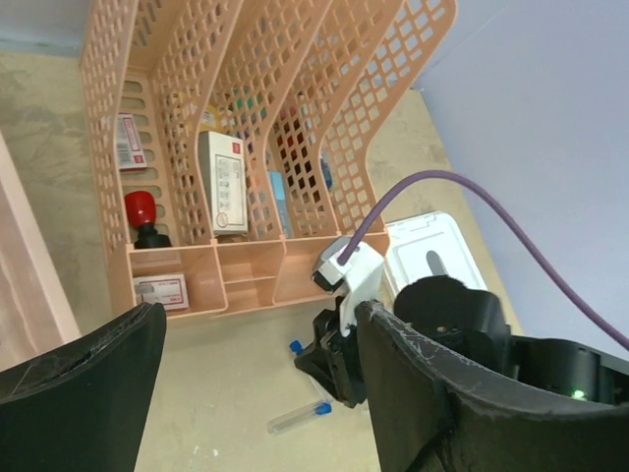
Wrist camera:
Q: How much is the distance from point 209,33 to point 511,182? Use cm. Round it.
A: 63
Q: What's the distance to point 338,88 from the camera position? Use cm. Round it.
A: 48
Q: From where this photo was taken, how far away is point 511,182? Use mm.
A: 803
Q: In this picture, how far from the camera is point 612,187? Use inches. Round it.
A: 27
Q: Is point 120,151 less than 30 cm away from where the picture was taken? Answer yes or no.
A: No.
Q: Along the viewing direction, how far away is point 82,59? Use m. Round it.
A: 0.45
